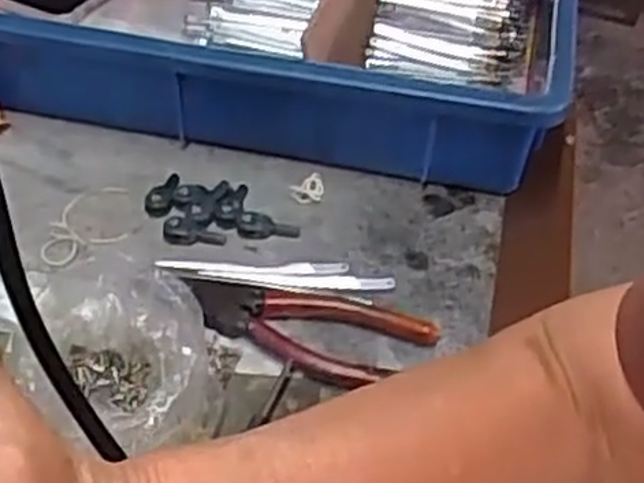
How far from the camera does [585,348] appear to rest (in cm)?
32.2

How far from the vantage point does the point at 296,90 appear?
50.9cm

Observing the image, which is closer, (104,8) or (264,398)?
(264,398)

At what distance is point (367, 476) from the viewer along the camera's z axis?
0.31 meters

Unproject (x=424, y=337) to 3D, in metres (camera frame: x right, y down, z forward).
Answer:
(0.050, 0.047, 0.461)

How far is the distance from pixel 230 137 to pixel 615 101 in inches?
46.25

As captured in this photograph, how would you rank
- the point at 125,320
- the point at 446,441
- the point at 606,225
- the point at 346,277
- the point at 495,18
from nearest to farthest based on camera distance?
the point at 446,441 → the point at 125,320 → the point at 346,277 → the point at 495,18 → the point at 606,225

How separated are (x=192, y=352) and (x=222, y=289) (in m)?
0.09

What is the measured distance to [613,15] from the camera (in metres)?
1.71

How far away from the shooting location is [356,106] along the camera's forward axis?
0.51m

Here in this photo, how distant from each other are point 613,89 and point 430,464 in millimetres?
1405

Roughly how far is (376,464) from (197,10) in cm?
43.1

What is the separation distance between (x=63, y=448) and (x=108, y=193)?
29.0 centimetres

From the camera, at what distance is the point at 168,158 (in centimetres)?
56.5

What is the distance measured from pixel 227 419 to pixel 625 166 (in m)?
1.22

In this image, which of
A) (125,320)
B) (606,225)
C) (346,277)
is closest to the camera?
(125,320)

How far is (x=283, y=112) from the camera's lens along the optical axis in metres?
0.53

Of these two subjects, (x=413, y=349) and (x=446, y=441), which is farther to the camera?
(x=413, y=349)

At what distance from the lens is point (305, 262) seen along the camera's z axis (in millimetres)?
500

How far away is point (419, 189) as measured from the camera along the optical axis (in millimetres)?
542

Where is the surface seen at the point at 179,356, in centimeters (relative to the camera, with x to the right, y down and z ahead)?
(-6.0, 4.8, 39.3)

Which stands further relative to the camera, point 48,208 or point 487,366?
point 48,208

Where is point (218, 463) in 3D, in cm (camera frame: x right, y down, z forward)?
(-3.3, 6.9, 29.4)
